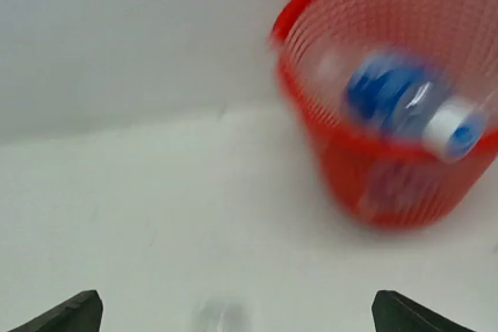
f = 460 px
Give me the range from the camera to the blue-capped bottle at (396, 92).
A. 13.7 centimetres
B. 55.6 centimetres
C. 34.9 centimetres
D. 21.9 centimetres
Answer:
C
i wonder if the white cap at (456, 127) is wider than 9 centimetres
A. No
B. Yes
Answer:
A
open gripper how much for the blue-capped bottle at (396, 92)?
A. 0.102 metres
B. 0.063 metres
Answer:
B
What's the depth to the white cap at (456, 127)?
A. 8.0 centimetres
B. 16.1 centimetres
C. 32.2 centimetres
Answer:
C
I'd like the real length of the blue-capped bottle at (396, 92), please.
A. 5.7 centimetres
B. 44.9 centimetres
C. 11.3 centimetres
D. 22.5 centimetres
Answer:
C
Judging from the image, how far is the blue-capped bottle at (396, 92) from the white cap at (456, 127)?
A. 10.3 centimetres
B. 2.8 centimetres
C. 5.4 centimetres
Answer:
C
